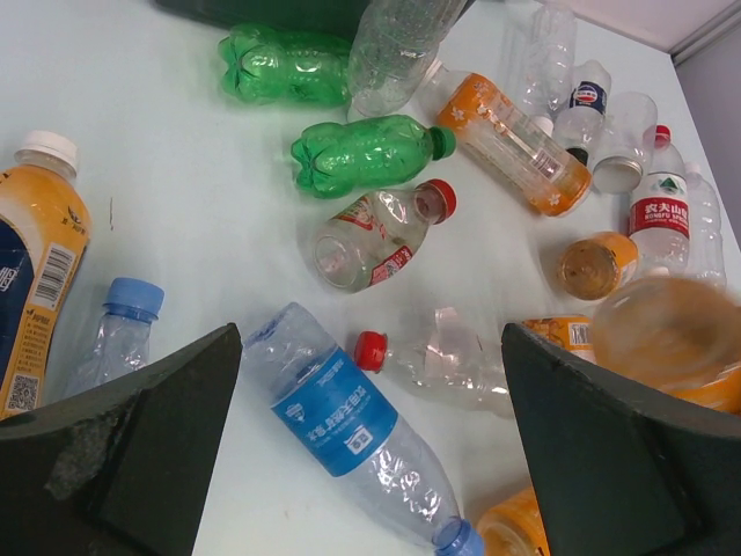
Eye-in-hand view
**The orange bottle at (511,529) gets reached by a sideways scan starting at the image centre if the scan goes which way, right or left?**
Right

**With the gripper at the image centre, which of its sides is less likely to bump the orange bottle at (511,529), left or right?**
Left

